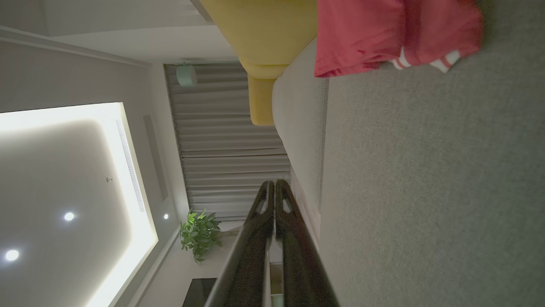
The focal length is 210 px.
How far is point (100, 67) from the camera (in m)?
2.348
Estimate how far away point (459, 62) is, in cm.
11.6
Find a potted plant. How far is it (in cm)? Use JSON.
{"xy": [201, 233], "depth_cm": 344.5}
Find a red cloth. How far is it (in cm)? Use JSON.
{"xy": [366, 27], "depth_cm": 14.0}
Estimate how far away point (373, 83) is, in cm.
20.3
